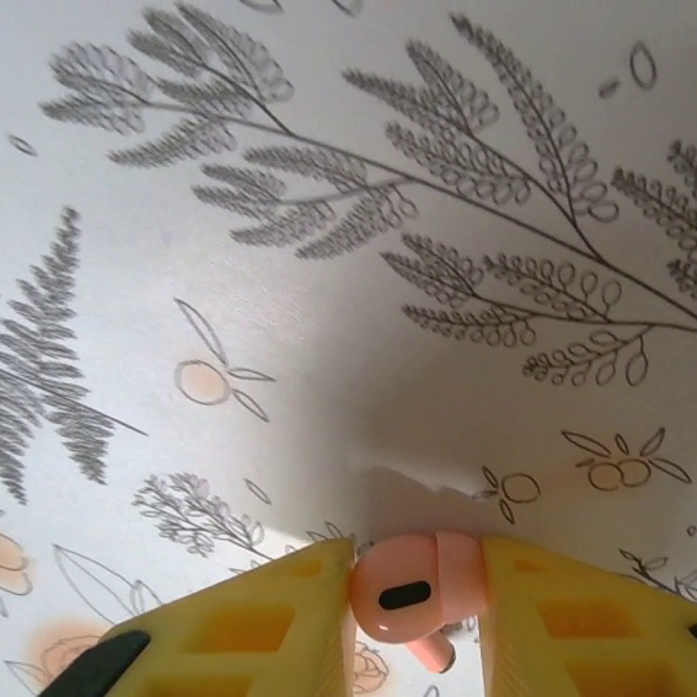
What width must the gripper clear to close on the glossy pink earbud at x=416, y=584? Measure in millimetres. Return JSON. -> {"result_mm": 19}
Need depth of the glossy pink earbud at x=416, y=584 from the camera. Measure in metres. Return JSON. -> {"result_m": 0.088}
